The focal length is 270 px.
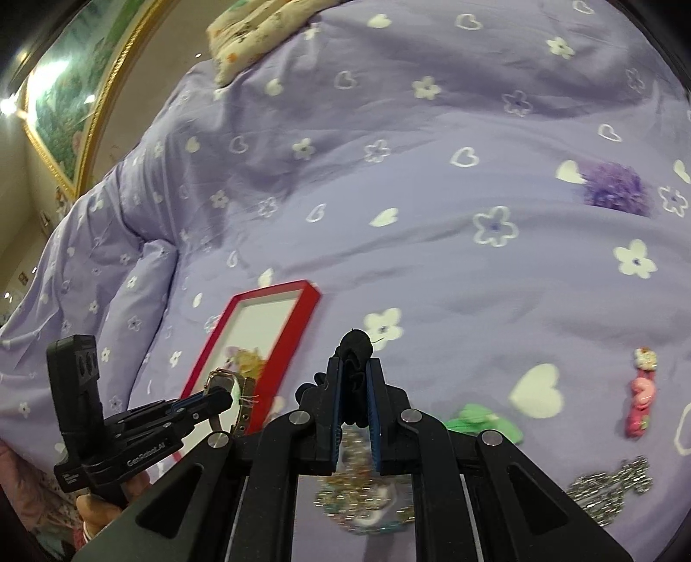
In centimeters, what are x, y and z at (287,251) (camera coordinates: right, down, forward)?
(-10.7, -7.5, 43.3)

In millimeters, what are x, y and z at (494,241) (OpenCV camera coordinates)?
(133, -51, 218)

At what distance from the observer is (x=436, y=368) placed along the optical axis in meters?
0.190

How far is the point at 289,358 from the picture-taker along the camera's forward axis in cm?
28.4

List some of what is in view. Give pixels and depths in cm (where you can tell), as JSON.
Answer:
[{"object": "white floor", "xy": [276, 333]}, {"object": "purple pompom", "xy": [615, 185]}, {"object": "silver brooch", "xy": [609, 486]}, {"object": "black scrunchie", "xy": [354, 346], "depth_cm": 12.8}, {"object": "pink clip", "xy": [641, 394]}]

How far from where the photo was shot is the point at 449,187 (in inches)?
11.46

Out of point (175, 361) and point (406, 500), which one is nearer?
point (406, 500)

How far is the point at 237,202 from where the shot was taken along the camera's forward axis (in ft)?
1.714

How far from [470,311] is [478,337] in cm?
2.4

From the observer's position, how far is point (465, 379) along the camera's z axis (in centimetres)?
17.2

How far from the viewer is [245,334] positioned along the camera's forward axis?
389 millimetres

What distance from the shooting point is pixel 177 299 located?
2.152 feet

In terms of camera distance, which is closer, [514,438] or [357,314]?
[514,438]

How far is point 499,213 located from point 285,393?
0.281 meters

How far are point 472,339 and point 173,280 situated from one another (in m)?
0.861

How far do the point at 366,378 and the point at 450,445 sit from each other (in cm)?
5.1

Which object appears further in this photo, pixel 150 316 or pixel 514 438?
pixel 150 316

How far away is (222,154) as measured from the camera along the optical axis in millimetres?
458
